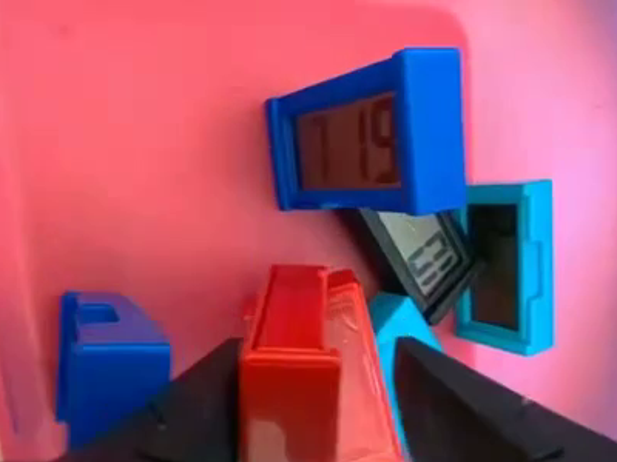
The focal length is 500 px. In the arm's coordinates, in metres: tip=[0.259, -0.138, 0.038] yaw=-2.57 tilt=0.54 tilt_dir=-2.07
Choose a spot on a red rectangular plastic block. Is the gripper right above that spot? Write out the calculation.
Red rectangular plastic block: at (300, 401)
Going straight down, the gripper lands at: (230, 315)
Gap right in the picture ≈ -0.017 m (measured in the arm's xy plane; from this camera angle, the point appears right of the landing spot)
Gap up in the picture ≈ -0.001 m
Picture right, in the arm's axes = (cos(yaw), sin(yaw)) = (cos(-2.57), sin(-2.57)) = (-0.841, -0.541)
Picture up, in the arm's axes = (-sin(yaw), cos(yaw)) = (0.541, -0.841)
Move = gap right × picture right + gap up × picture up = -0.017 × (-0.841, -0.541) + (-0.001) × (0.541, -0.841) = (0.014, 0.010) m
Goal = tip + move = (0.259, -0.138) + (0.014, 0.010) = (0.273, -0.128) m
Distance to move = √(0.014² + 0.010²) = 0.017 m
Lined up (within 0.02 m)? 0.017 < 0.02, so yes
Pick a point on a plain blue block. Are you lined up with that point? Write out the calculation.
Plain blue block: at (111, 364)
Going straight down, the gripper lands at: (230, 315)
Gap right in the picture ≈ -0.046 m
Gap up in the picture ≈ 0.007 m (measured in the arm's xy plane; from this camera angle, the point appears below the landing spot)
Picture right, in the arm's axes = (cos(yaw), sin(yaw)) = (cos(-2.57), sin(-2.57)) = (-0.841, -0.541)
Picture up, in the arm's axes = (-sin(yaw), cos(yaw)) = (0.541, -0.841)
Move = gap right × picture right + gap up × picture up = -0.046 × (-0.841, -0.541) + 0.007 × (0.541, -0.841) = (0.042, 0.019) m
Goal = tip + move = (0.259, -0.138) + (0.042, 0.019) = (0.301, -0.119) m
Distance to move = √(0.042² + 0.019²) = 0.046 m
Lined up (within 0.02 m)? 0.046 ≥ 0.02, so no
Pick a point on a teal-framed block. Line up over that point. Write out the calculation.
Teal-framed block: at (500, 268)
Going straight down, the gripper lands at: (230, 315)
Gap right in the picture ≈ 0.097 m
Gap up in the picture ≈ 0.012 m
Picture right, in the arm's axes = (cos(yaw), sin(yaw)) = (cos(-2.57), sin(-2.57)) = (-0.841, -0.541)
Picture up, in the arm's axes = (-sin(yaw), cos(yaw)) = (0.541, -0.841)
Move = gap right × picture right + gap up × picture up = 0.097 × (-0.841, -0.541) + 0.012 × (0.541, -0.841) = (-0.075, -0.063) m
Goal = tip + move = (0.259, -0.138) + (-0.075, -0.063) = (0.184, -0.201) m
Distance to move = √((-0.075)² + (-0.063)²) = 0.098 m
Lined up already (within 0.02 m)? 0.098 ≥ 0.02, so no
